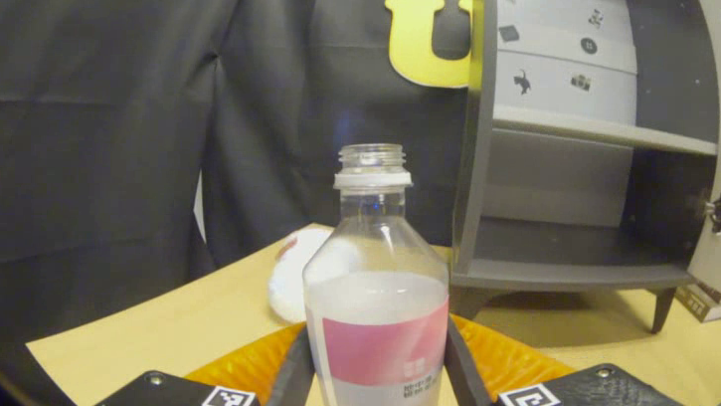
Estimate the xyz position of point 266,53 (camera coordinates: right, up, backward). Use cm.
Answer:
(-30.7, 52.1, -86.3)

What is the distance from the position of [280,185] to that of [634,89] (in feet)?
2.948

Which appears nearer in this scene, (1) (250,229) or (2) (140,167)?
(2) (140,167)

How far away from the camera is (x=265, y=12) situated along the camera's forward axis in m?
0.841

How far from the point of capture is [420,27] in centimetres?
75.5

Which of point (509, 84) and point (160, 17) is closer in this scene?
point (509, 84)

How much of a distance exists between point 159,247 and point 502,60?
981mm

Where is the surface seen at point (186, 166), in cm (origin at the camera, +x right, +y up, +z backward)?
(-53.6, 11.0, -86.8)

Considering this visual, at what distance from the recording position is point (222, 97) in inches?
36.16

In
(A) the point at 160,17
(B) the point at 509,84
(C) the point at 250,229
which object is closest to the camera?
(B) the point at 509,84

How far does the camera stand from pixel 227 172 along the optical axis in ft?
3.171

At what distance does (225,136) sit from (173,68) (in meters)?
0.306

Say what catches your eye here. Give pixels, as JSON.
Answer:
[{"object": "wooden desk", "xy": [162, 327]}, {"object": "grey cabinet", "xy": [485, 100]}, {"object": "white shelf", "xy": [600, 129]}, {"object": "bottle", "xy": [376, 318]}]

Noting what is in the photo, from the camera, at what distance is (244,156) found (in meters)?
0.943

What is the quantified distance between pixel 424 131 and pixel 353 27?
0.421 metres

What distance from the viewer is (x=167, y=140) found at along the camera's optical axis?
0.791m

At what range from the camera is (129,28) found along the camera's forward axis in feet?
1.835

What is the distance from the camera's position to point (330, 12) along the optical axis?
0.812 metres
